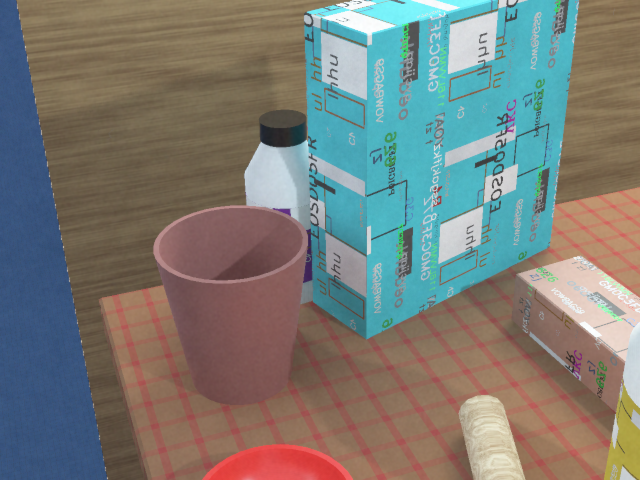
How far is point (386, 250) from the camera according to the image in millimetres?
556

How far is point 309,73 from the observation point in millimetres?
531

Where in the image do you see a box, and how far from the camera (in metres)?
[430, 147], 0.544 metres

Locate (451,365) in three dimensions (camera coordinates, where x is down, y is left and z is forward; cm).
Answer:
(7.6, -8.0, 55.4)

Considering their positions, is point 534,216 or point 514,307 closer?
point 514,307

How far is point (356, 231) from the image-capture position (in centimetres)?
54.6

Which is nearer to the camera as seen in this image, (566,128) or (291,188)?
(291,188)

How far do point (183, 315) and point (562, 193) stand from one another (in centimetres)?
76.6

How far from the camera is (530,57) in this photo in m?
0.570

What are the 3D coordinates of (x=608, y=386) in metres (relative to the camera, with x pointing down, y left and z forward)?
(0.082, -0.162, 0.513)

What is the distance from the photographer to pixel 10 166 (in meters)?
2.523

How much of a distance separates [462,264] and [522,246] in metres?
0.062

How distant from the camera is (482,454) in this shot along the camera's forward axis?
1.492 feet

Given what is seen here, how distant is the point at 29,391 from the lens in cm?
168.1

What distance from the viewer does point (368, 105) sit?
0.499m

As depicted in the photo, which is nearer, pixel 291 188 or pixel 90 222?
pixel 291 188

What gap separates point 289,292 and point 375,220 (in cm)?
7.7

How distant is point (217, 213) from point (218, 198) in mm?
453
